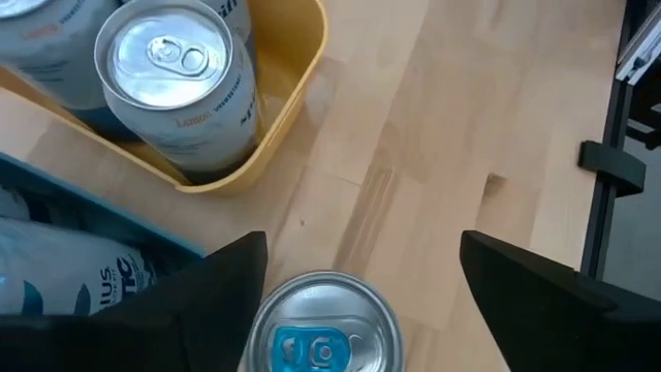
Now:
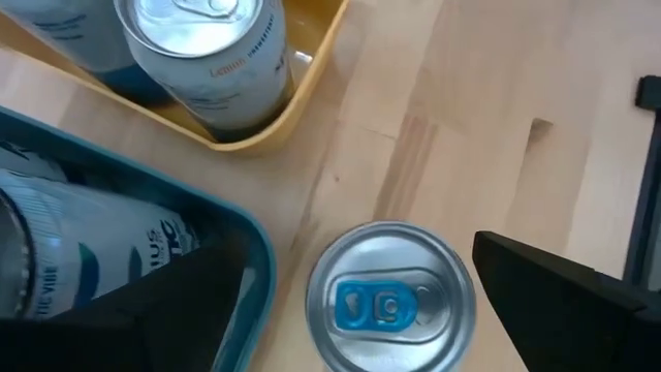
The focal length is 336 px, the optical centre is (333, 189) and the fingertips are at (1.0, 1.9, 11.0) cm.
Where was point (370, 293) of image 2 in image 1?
[306, 339]
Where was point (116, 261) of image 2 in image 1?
[62, 300]
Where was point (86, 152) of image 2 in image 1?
[51, 187]
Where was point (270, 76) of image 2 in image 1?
[235, 128]
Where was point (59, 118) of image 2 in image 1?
[28, 151]
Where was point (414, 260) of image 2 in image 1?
[350, 309]
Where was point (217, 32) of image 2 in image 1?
[187, 88]
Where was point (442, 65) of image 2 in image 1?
[406, 118]
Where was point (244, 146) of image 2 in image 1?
[209, 189]
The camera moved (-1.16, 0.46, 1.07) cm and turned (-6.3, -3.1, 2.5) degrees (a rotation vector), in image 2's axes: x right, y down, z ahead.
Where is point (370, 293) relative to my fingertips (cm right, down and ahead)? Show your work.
Match in image 1: (306, 339)
Lens distortion: small
With the camera's turn undone = (306, 339) rotated by (6.3, 3.1, -2.5) degrees = (330, 297)
Disparity in x = 330 - 370 = -40 px
Pixels from centre = 330 - 333 = -3 px
Depth = (focal length × move right - pixels from centre × move ahead) / disparity = (336 × (-1.16) - (-3) × 1.07) / (-40) = (-389.76 - (-3.21)) / (-40) = -386.55 / (-40) = 9.7 cm
Right of the camera = (x - centre x) × depth / focal length = (370 - 333) × 9.7 / 336 = 1.1 cm
Down from the camera = (y - centre y) × depth / focal length = (293 - 189) × 9.7 / 336 = 3.0 cm
From the fingertips = (right, down, depth) - fingertips = (1.1, 3.0, 9.7) - (1.0, 1.9, 11.0) = (0.1, 1.1, -1.3) cm
If I closed now, would that point be between the fingertips? yes
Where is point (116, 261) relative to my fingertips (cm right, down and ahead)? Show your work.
Match in image 1: (62, 300)
Lens distortion: small
With the camera's turn undone = (62, 300) rotated by (6.3, 3.1, -2.5) degrees = (102, 267)
Disparity in x = 102 - 116 = -14 px
Pixels from centre = 102 - 333 = -231 px
Depth = (focal length × move right - pixels from centre × move ahead) / disparity = (336 × (-1.16) - (-231) × 1.07) / (-14) = (-389.76 - (-247.17)) / (-14) = -142.59 / (-14) = 10.2 cm
Right of the camera = (x - centre x) × depth / focal length = (116 - 333) × 10.2 / 336 = -6.6 cm
Down from the camera = (y - centre y) × depth / focal length = (261 - 189) × 10.2 / 336 = 2.2 cm
From the fingertips = (right, down, depth) - fingertips = (-6.6, 2.2, 10.2) - (1.0, 1.9, 11.0) = (-7.6, 0.3, -0.8) cm
If I closed now, would that point be between the fingertips? no
